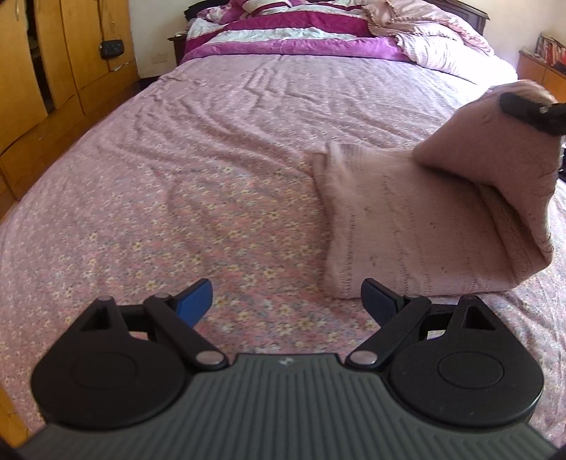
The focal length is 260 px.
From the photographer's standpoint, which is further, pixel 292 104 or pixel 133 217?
pixel 292 104

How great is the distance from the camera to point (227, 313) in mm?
192

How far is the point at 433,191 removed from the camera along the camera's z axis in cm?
26.7

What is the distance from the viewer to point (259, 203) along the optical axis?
28.3cm

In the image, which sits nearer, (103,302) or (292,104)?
(103,302)

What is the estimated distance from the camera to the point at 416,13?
95.5cm

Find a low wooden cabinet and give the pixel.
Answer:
(545, 71)

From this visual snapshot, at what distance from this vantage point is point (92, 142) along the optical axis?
0.434 metres

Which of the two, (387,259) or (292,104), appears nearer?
(387,259)

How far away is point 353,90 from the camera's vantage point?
592mm

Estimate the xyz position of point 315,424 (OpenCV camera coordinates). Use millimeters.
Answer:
(6, 42, 41)

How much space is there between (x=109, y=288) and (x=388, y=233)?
0.266 meters

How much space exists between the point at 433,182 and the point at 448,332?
0.260 metres

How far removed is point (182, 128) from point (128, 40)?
225.0 centimetres

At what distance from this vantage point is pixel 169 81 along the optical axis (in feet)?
2.419

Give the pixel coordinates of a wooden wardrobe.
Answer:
(53, 71)

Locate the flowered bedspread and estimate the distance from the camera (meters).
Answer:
[177,219], 0.268 meters

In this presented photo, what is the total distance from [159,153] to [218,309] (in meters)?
0.279

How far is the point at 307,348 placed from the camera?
174 millimetres

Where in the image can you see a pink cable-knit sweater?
(407, 226)

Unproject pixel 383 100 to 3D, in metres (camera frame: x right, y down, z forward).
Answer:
(0.226, -0.272, 0.540)
